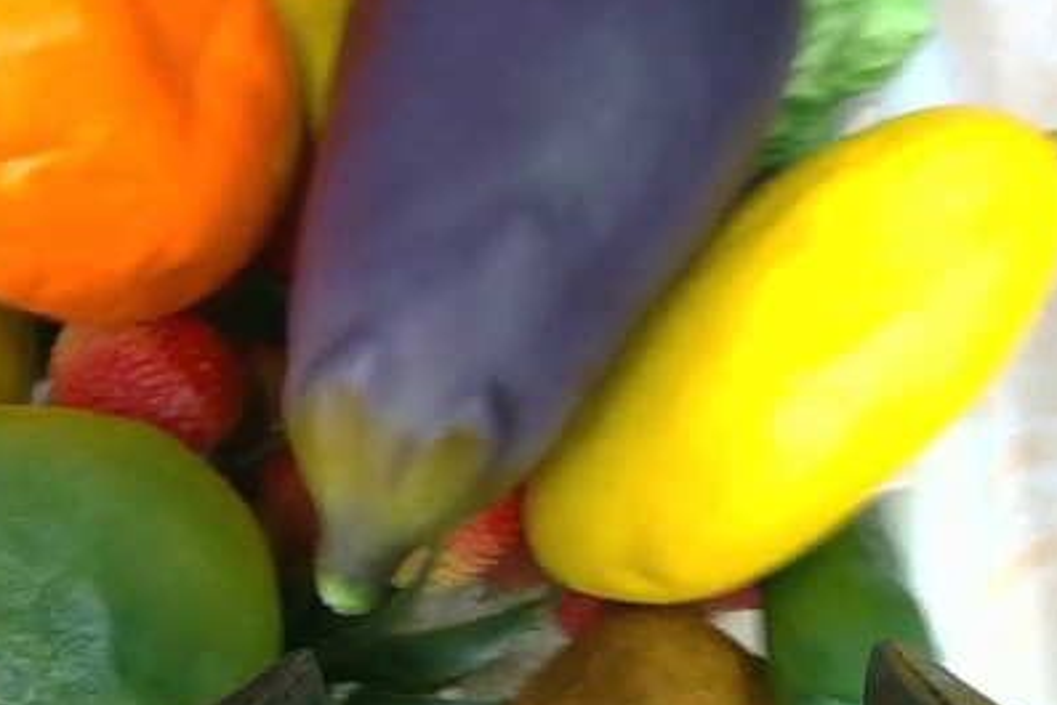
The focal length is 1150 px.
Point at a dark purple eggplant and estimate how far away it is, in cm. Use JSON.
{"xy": [579, 11], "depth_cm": 17.4}
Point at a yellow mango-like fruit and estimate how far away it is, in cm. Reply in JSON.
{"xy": [845, 317], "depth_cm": 19.2}
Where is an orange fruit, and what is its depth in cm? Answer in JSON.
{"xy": [62, 83], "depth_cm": 17.3}
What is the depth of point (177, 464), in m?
0.189
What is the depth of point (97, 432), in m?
0.184
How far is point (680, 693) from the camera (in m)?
0.205
